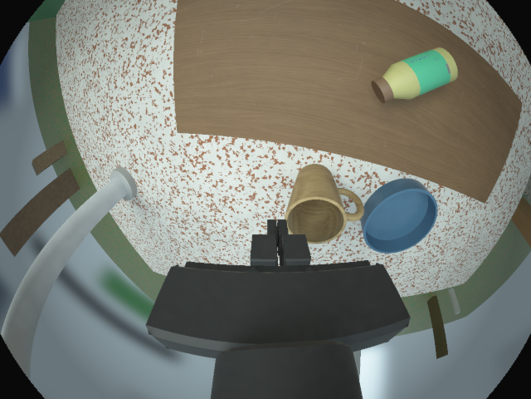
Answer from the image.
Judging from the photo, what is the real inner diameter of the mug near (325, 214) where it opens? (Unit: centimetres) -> 6.4
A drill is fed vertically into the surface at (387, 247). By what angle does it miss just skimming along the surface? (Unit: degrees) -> 2
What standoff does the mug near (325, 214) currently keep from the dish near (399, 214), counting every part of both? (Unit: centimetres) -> 3.6
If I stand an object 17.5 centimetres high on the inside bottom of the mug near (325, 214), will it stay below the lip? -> No.
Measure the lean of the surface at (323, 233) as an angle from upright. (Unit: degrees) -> 3
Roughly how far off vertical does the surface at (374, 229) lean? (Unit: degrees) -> 90
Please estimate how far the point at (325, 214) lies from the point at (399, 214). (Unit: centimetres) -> 15.9
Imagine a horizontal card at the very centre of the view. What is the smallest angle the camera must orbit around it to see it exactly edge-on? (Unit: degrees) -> 52
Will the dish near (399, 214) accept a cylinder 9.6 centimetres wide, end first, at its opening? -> Yes.
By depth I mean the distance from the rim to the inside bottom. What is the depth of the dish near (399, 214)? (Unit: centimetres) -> 3.0
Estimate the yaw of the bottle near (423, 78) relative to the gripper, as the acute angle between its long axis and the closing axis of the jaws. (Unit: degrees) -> 36
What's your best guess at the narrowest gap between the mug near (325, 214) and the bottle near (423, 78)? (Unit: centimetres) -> 11.8
